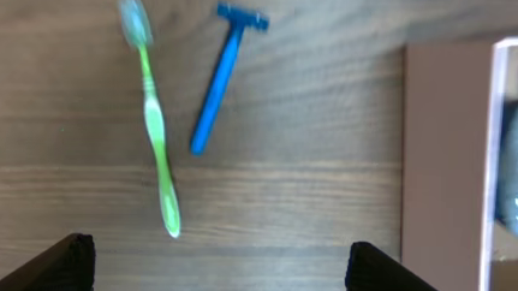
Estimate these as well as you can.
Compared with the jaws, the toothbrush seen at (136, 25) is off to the left.
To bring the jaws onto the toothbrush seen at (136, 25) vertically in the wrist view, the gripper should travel 10 mm up.
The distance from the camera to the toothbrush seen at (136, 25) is 274 mm.
